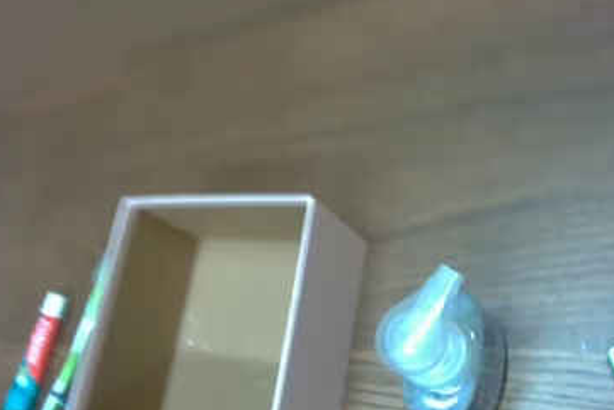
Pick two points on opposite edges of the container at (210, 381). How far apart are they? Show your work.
Actual size ≈ 20.6 cm
Edge pixels: (104, 297), (349, 346)
Apparent size = √((349 − 104)² + (346 − 297)²) = 250 px
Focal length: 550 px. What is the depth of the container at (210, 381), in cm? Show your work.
Depth = focal length × actual size / apparent size = 550 × 20.6 / 250 = 45.3 cm
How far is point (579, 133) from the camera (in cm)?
42.4
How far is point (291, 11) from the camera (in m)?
0.589
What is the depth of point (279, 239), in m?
0.505
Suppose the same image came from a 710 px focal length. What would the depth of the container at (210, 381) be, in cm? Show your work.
Depth = focal length × actual size / apparent size = 710 × 20.6 / 250 = 58.5 cm
